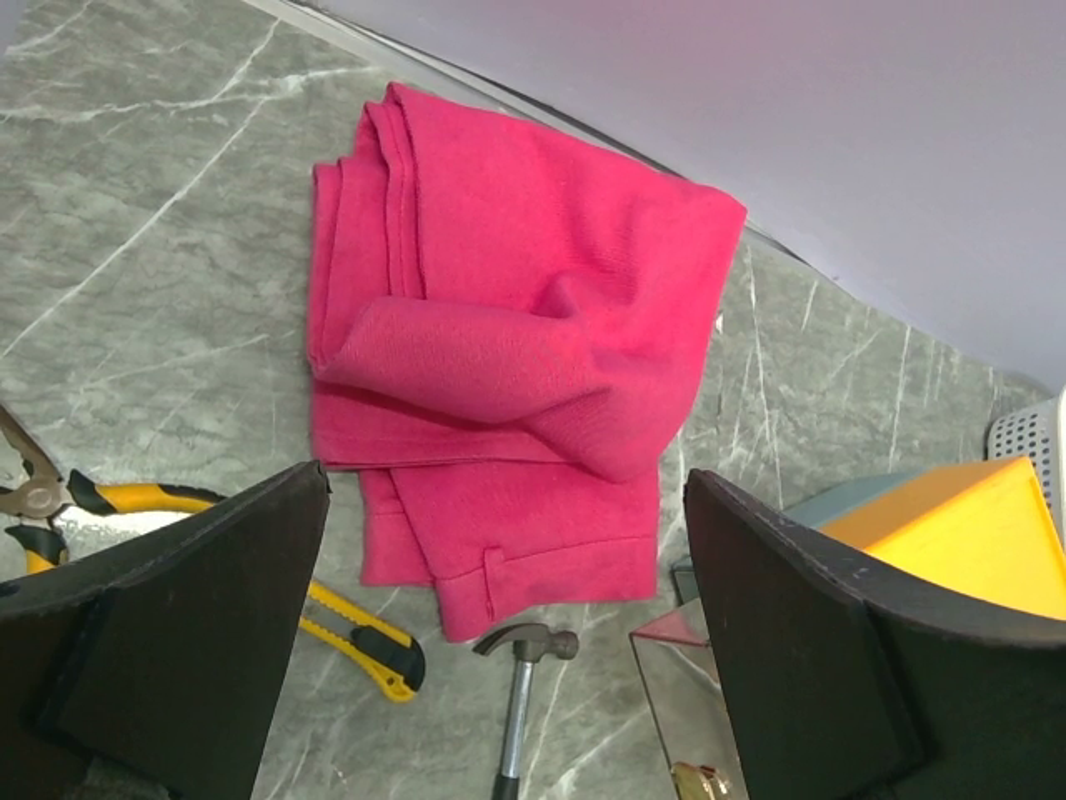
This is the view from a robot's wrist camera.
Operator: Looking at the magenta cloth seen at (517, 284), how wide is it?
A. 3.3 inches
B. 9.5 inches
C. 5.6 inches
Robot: B
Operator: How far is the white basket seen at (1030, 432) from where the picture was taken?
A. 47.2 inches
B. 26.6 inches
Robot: B
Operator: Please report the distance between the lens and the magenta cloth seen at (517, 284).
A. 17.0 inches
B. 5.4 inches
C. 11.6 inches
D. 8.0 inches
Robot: A
